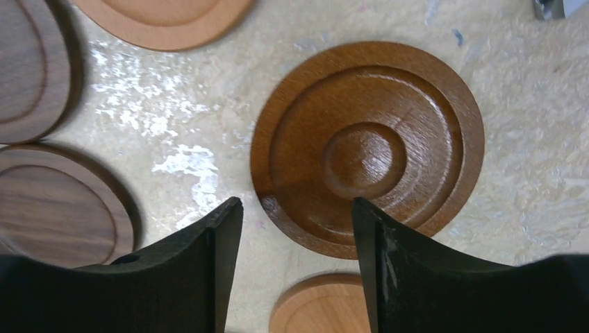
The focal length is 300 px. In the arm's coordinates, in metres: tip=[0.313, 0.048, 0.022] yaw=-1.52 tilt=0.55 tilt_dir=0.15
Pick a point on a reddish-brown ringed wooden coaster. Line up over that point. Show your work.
Reddish-brown ringed wooden coaster: pixel (369, 132)
Going straight down, the gripper lands at: (297, 197)
Offset right in the picture ~ 0.034 m
Offset up in the picture ~ 0.034 m
Picture right, in the arm's axes = (cos(yaw), sin(yaw)) = (cos(-1.52), sin(-1.52)) = (0.051, -0.999)
Picture up, in the arm's axes = (-sin(yaw), cos(yaw)) = (0.999, 0.051)
Move = offset right * picture right + offset up * picture up = 0.034 * (0.051, -0.999) + 0.034 * (0.999, 0.051) = (0.036, -0.032) m
New position = tip + move = (0.313, 0.048) + (0.036, -0.032) = (0.349, 0.016) m
Length of the move = sqrt(0.036**2 + (-0.032)**2) = 0.048 m
Lined up to begin with (within 0.02 m)? 0.048 >= 0.02, so no
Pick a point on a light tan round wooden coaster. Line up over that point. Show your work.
Light tan round wooden coaster: pixel (321, 305)
Going straight down, the gripper lands at: (297, 197)
Offset right in the picture ~ 0.014 m
Offset up in the picture ~ -0.077 m
Picture right, in the arm's axes = (cos(yaw), sin(yaw)) = (cos(-1.52), sin(-1.52)) = (0.051, -0.999)
Picture up, in the arm's axes = (-sin(yaw), cos(yaw)) = (0.999, 0.051)
Move = offset right * picture right + offset up * picture up = 0.014 * (0.051, -0.999) + (-0.077) * (0.999, 0.051) = (-0.076, -0.018) m
New position = tip + move = (0.313, 0.048) + (-0.076, -0.018) = (0.237, 0.030) m
Length of the move = sqrt((-0.076)**2 + (-0.018)**2) = 0.078 m
Lined up to begin with (within 0.02 m)? 0.078 >= 0.02, so no
